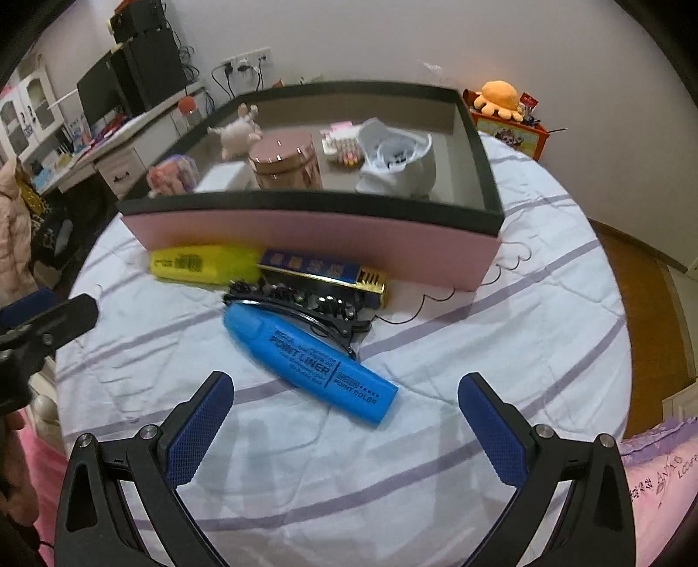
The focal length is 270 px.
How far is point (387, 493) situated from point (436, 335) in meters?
0.086

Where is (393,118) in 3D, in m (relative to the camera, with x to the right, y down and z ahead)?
(0.059, -0.216, 0.267)

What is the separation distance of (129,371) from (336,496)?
0.522 ft

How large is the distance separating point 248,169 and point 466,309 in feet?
0.703

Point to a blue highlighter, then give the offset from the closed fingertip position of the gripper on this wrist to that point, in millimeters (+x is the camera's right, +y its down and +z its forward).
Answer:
[312, 364], offset (-16, -5, -3)

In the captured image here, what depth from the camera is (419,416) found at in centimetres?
11.8

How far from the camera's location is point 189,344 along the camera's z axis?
150 millimetres

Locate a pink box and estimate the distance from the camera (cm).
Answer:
(306, 231), 14.5 cm

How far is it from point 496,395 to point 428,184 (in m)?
0.150

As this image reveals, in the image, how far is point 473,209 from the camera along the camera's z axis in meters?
0.108

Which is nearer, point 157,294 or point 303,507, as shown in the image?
point 303,507

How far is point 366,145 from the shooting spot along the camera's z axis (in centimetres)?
16.5

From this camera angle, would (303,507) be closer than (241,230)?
Yes

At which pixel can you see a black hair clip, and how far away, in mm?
(306, 303), 151 mm

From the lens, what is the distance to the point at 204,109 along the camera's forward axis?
92.9 centimetres

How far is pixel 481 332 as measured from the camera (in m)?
0.137

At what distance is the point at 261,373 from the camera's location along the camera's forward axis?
0.452 feet

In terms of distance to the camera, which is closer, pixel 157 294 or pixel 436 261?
pixel 436 261

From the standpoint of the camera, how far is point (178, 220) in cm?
15.9

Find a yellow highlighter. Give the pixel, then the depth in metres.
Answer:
(203, 264), 0.167 metres

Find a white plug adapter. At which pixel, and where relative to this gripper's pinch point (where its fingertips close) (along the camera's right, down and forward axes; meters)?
(397, 164), offset (0.034, -0.124, 0.028)

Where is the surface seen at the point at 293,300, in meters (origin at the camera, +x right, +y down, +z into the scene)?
(-0.029, 0.001, 0.152)

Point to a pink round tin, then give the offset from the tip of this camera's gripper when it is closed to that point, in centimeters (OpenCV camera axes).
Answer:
(286, 159), offset (-3.7, -12.4, 2.1)
